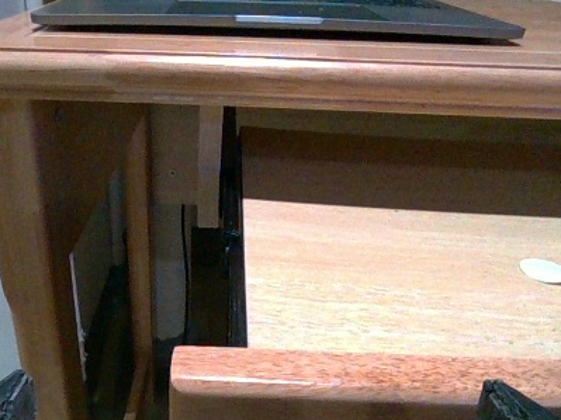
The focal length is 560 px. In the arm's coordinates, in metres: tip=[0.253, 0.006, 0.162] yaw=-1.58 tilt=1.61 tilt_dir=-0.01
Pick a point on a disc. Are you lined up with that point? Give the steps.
Disc: pixel (547, 268)
Where the gripper would land if it went straight down: below the picture
Gap right in the picture ≈ 0.162 m
Gap up in the picture ≈ 0.167 m
Picture right, in the arm's axes = (cos(yaw), sin(yaw)) = (cos(-1.58), sin(-1.58)) = (-0.009, -1.000)
Picture up, in the arm's axes = (-sin(yaw), cos(yaw)) = (1.000, -0.009)
Move = gap right · picture right + gap up · picture up = 0.162 · (-0.009, -1.000) + 0.167 · (1.000, -0.009) = (0.166, -0.164) m
Goal = tip + move = (0.253, 0.006) + (0.166, -0.164) = (0.419, -0.158) m
Length of the move = √(0.166² + (-0.164)²) = 0.233 m
Lined up (within 0.02 m)? 0.233 ≥ 0.02, so no
